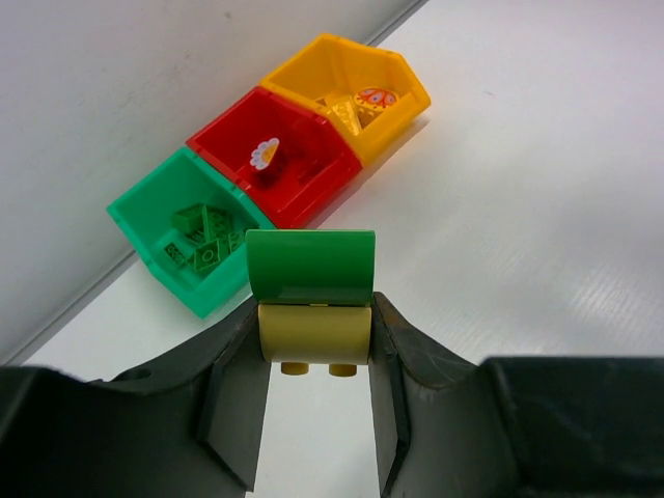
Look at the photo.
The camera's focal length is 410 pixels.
The spot at x=315, y=303 sits 114 millimeters from the camera.
Taking depth into account, the spot at x=618, y=187 and the spot at x=156, y=88 are 535 millimeters apart.
Going straight from the spot at x=459, y=329 to the spot at x=369, y=61 covers 342 millimeters.
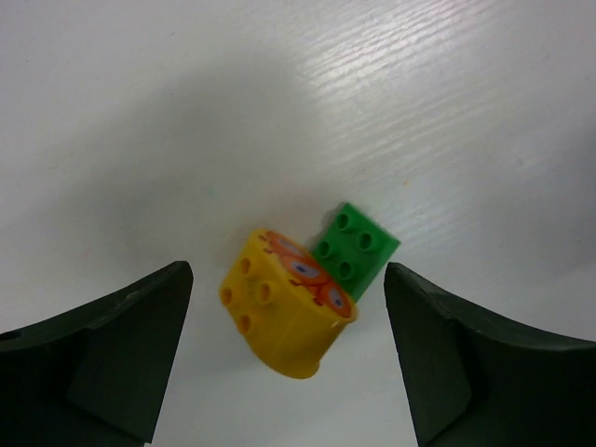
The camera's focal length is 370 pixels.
The spot at x=158, y=298 sits 117 millimeters from the camera.
Taking depth into account, the spot at x=122, y=401 and the spot at x=399, y=21 are 174 millimeters apart.
Going straight from the spot at x=14, y=410 to the spot at x=220, y=234 covers 126 millimeters.
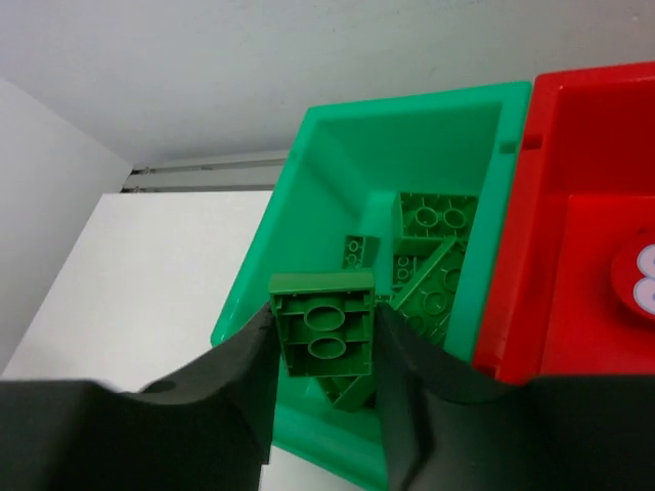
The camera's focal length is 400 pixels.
The spot at x=523, y=256 sits 135 millimeters from the camera.
Taking depth into account, the spot at x=135, y=84 and the spot at x=484, y=87 are 373 millimeters apart.
Going straight from the spot at x=544, y=464 to the spot at x=565, y=459 covers 3 millimeters.
